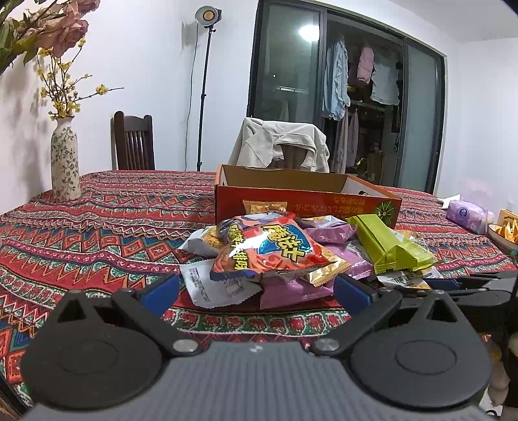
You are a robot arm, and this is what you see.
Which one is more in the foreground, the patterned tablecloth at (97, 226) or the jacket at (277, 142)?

the patterned tablecloth

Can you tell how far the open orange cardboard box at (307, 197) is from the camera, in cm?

roughly 35.5 cm

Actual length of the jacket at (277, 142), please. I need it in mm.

roughly 532 mm

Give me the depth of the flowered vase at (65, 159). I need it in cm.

roughly 39.5 cm

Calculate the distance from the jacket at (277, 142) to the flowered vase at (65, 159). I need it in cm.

roughly 110.1 cm

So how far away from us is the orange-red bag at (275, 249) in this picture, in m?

roughly 0.205 m

